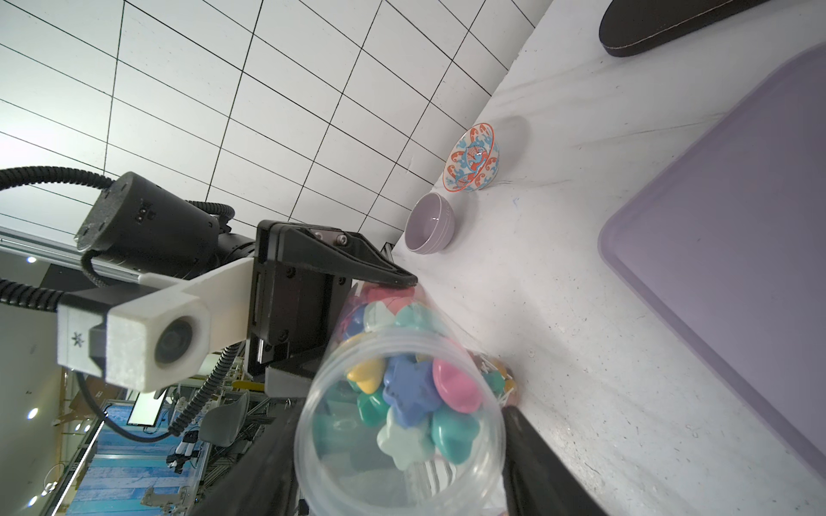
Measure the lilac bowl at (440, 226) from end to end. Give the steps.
Real size ≈ 11.9 cm
Endpoints: (415, 252), (446, 200)
Apparent size = √((446 − 415)² + (252 − 200)²) = 61 px
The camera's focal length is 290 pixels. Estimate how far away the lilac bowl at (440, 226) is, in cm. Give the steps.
Distance = focal length × real size / apparent size = 290 × 11.9 / 61 = 56.6 cm
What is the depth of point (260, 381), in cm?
19.8
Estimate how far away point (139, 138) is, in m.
0.542
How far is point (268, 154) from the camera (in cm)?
60.9
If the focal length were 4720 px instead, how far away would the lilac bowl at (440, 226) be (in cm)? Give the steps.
Distance = focal length × real size / apparent size = 4720 × 11.9 / 61 = 920.8 cm
